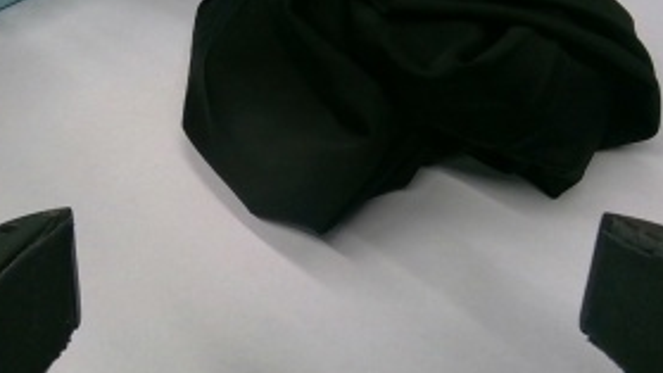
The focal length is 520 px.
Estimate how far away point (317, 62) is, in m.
0.199
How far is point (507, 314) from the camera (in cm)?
16.6
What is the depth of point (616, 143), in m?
0.201
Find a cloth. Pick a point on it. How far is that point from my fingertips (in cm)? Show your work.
Where the fingertips would meet: pixel (318, 215), depth ≈ 11.2 cm
Cloth: pixel (417, 67), depth ≈ 18.1 cm
Ahead = object depth - fingertip depth = 18.1 - 11.2 = 6.9 cm
Right of the fingertips ≈ 4.0 cm
Down from the fingertips ≈ -4.8 cm
Distance = sqrt(ahead^2 + right^2 + down^2) = sqrt(6.9^2 + 4.0^2 + (-4.8)^2) = 9.3 cm
